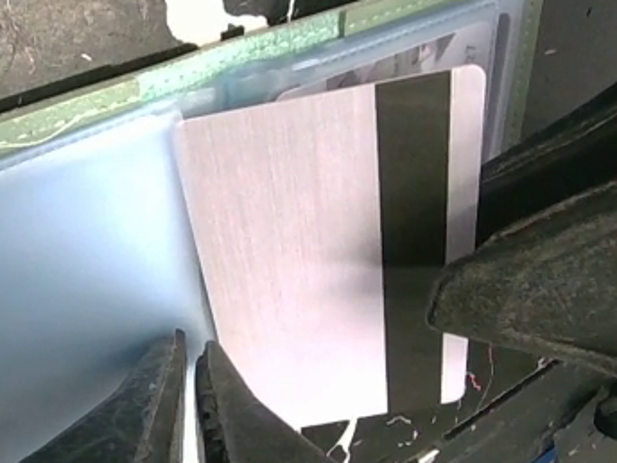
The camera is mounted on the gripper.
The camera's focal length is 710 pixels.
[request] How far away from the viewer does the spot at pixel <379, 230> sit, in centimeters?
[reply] 14.3 centimeters
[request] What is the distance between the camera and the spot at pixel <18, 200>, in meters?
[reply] 0.109 meters
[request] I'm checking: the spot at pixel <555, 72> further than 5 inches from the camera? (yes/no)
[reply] yes
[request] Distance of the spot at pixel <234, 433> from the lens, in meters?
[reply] 0.090 meters
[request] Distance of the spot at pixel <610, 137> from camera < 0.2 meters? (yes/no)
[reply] yes
